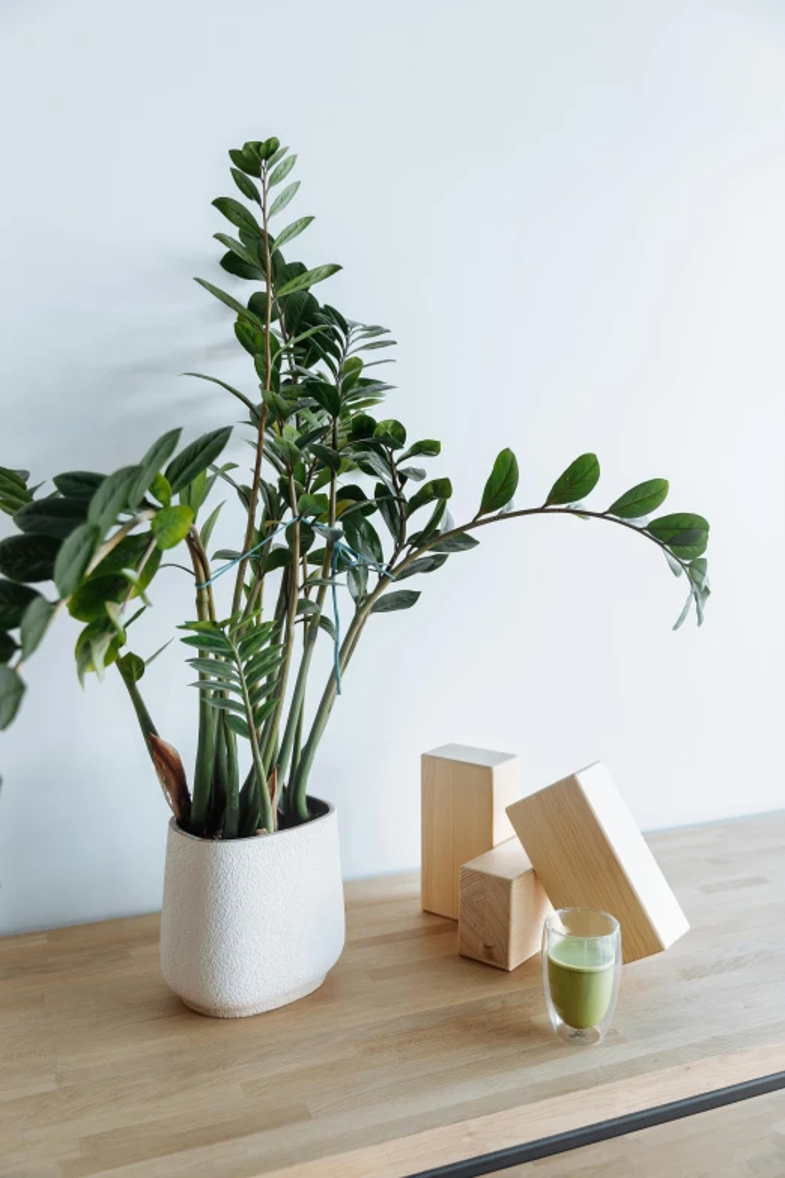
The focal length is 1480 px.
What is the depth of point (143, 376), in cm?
139.4
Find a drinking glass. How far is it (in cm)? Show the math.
Pixel: (581, 972)
Opposite edges: (581, 909), (581, 1046)
Size in the image = 1046 - 909 = 137 px
Actual size ≈ 10.9 cm
Distance from the camera = focal length * actual size / size in the image = 1480 * 10.9 / 137 = 117.8 cm
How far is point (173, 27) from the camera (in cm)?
137.3
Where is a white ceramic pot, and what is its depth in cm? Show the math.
Pixel: (251, 916)
Opposite edges: (181, 996), (337, 819)
Size in the image = sqrt((337 - 181)^2 + (996 - 819)^2) = 236 px
Actual size ≈ 19.2 cm
Distance from the camera = focal length * actual size / size in the image = 1480 * 19.2 / 236 = 120.4 cm
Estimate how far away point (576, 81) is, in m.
1.575
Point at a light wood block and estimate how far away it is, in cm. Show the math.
Pixel: (599, 859)
Opposite edges: (542, 790), (668, 945)
Size in the image = sqrt((668 - 542)^2 + (945 - 790)^2) = 200 px
Actual size ≈ 17.3 cm
Distance from the camera = focal length * actual size / size in the image = 1480 * 17.3 / 200 = 128.0 cm
